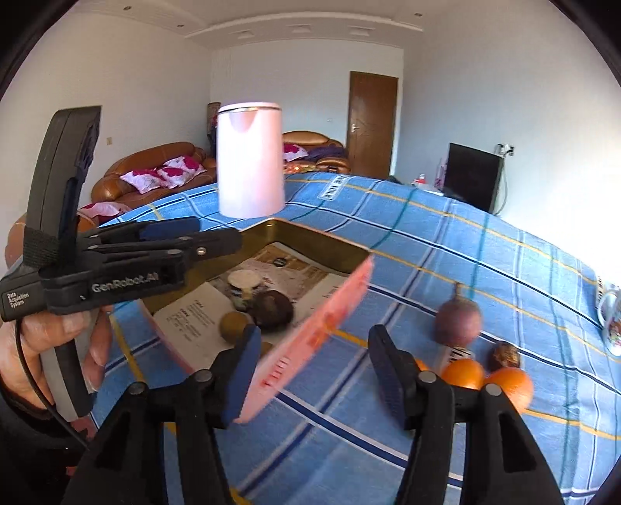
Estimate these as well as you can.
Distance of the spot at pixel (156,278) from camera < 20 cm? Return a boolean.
true
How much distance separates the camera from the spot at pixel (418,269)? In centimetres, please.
29.8 cm
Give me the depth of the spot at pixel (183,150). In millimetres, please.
2688 mm
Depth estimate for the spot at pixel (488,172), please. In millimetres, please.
1175 mm
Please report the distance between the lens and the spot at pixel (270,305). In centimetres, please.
20.0 cm
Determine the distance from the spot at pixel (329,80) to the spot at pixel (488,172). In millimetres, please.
3432 mm
